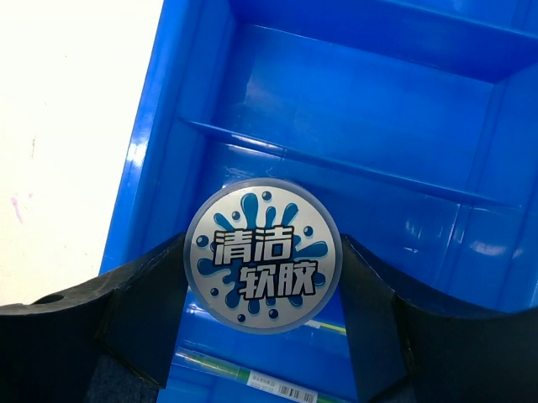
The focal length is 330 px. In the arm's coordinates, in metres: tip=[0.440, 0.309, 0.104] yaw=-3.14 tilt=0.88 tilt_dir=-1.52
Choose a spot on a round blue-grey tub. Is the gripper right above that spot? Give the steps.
Round blue-grey tub: at (262, 254)
Going straight down, the gripper lands at: (263, 241)
Error right in the image ≈ 0.001 m
Error up in the image ≈ -0.003 m
Image right, in the arm's axes = (cos(yaw), sin(yaw)) = (cos(-3.14), sin(-3.14)) = (-1.000, -0.002)
Image up, in the arm's axes = (-sin(yaw), cos(yaw)) = (0.002, -1.000)
Move = error right × image right + error up × image up = 0.001 × (-1.000, -0.002) + (-0.003) × (0.002, -1.000) = (-0.001, 0.003) m
Goal = tip + move = (0.440, 0.309) + (-0.001, 0.003) = (0.439, 0.312) m
Length of the move = √((-0.001)² + 0.003²) = 0.003 m
Lined up (within 0.02 m)? 0.003 < 0.02, so yes
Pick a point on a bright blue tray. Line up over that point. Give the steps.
Bright blue tray: at (352, 110)
Going straight down, the gripper lands at: (263, 241)
Error right in the image ≈ 0.051 m
Error up in the image ≈ 0.080 m
Image right, in the arm's axes = (cos(yaw), sin(yaw)) = (cos(-3.14), sin(-3.14)) = (-1.000, -0.002)
Image up, in the arm's axes = (-sin(yaw), cos(yaw)) = (0.002, -1.000)
Move = error right × image right + error up × image up = 0.051 × (-1.000, -0.002) + 0.080 × (0.002, -1.000) = (-0.051, -0.080) m
Goal = tip + move = (0.440, 0.309) + (-0.051, -0.080) = (0.389, 0.229) m
Length of the move = √((-0.051)² + (-0.080)²) = 0.095 m
Already lined up (within 0.02 m)? 0.095 ≥ 0.02, so no
